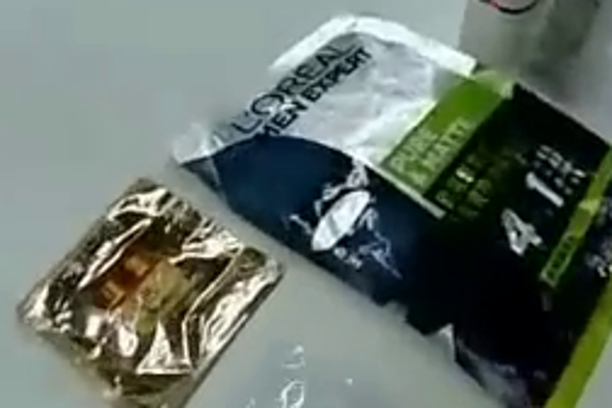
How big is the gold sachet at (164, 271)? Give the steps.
Physical size ≈ 6.1 cm
Opposite edges: (90, 369), (207, 217)
Apparent size = √((207 - 90)² + (369 - 217)²) = 192 px
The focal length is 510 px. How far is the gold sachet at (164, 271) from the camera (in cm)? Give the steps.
Depth = focal length · physical size / apparent size = 510 · 6.1 / 192 = 16.2 cm
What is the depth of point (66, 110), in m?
0.192
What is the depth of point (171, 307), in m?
0.150
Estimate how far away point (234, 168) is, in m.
0.171
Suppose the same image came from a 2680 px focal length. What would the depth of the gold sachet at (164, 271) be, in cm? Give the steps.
Depth = focal length · physical size / apparent size = 2680 · 6.1 / 192 = 85.1 cm
